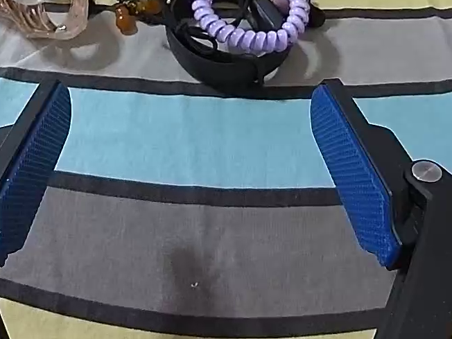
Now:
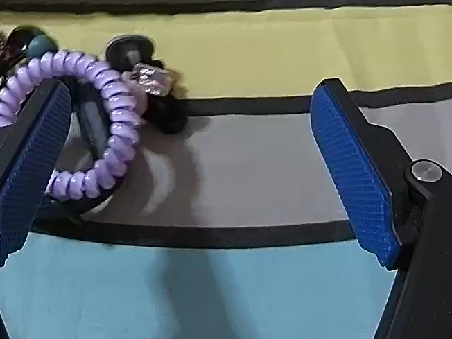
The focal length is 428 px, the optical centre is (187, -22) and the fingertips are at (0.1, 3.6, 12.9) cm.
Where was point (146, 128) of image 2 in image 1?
[309, 15]
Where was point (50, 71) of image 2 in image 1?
out of view
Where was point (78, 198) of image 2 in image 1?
[272, 51]
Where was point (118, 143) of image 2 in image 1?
[295, 19]
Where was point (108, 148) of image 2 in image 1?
[286, 22]
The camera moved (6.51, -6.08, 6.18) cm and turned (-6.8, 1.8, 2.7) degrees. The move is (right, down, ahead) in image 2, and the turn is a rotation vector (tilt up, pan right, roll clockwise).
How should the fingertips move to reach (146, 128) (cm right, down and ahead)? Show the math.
In image 1: (309, 15)
Lens distortion: small
With the camera's turn undone = (309, 15) rotated by (6.8, -1.8, -2.7) degrees = (295, -41)
Shift in y = -41 - 128 = -169 px
Pixels from centre = -41 - (-22) = -19 px
Depth = (focal length · move down - pixels from centre · move ahead) / shift = (428 · (-6.08) - (-19) · 6.18) / (-169) = (-2602.24 - (-117.42)) / (-169) = -2484.82 / (-169) = 14.7 cm
Right of the camera ≈ -1.5 cm
Down from the camera ≈ 5.4 cm
From the fingertips = (right, down, depth) - fingertips = (-1.5, 5.4, 14.7) - (0.1, 3.6, 12.9) = (-1.6, 1.8, 1.8) cm
Between the fingers? no
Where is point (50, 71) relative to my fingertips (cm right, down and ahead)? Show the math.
In image 1: out of view, so can't triangulate
Depth ≈ 14.3 cm
Right of the camera ≈ -4.9 cm
Down from the camera ≈ 3.3 cm
From the fingertips = (right, down, depth) - fingertips = (-4.9, 3.3, 14.3) - (0.1, 3.6, 12.9) = (-5.0, -0.3, 1.4) cm
Between the fingers? maybe
